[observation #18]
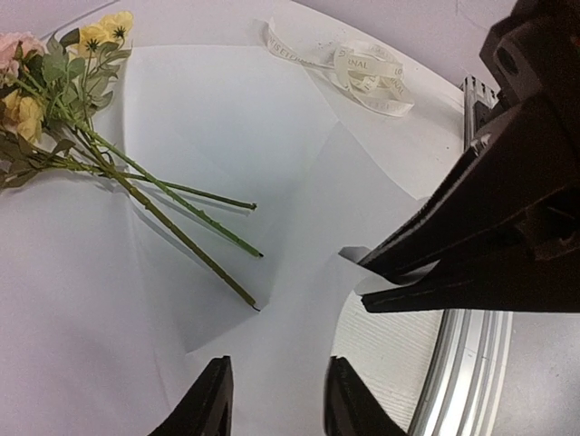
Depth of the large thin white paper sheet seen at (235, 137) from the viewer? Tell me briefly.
Around 33.2 cm.
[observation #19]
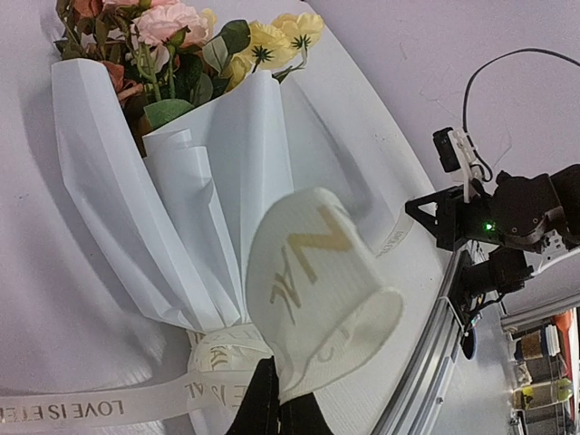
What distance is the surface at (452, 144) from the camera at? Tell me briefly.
Roughly 32.5 cm from the viewpoint.
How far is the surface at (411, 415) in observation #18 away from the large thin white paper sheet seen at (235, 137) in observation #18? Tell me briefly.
Just about 33.3 cm.
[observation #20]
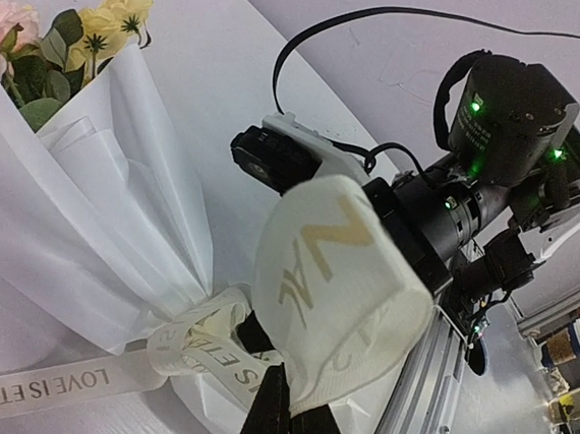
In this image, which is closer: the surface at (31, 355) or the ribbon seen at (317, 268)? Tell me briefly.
It's the ribbon seen at (317, 268).
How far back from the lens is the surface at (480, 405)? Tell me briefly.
About 39.3 cm from the camera.
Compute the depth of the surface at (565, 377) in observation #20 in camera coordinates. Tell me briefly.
I'd estimate 62.6 cm.
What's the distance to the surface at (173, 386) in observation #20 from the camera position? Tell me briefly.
Close to 19.3 cm.
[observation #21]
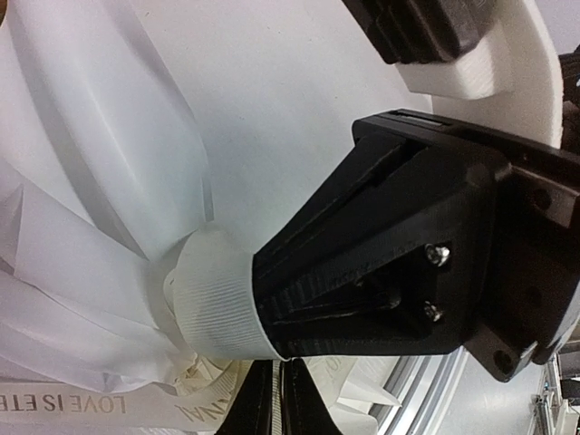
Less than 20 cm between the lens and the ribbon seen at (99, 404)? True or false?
True.
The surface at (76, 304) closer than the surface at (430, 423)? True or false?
True.
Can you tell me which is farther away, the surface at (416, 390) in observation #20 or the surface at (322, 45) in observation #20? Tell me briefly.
I'd go with the surface at (322, 45) in observation #20.
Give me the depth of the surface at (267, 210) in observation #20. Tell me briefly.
35.6 cm.
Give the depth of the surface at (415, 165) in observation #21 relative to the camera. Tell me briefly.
It's roughly 7.7 cm from the lens.
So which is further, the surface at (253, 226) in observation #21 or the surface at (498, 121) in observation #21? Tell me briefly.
The surface at (253, 226) in observation #21 sits farther back.
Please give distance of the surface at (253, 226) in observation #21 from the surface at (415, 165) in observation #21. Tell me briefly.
The distance is about 14.1 cm.
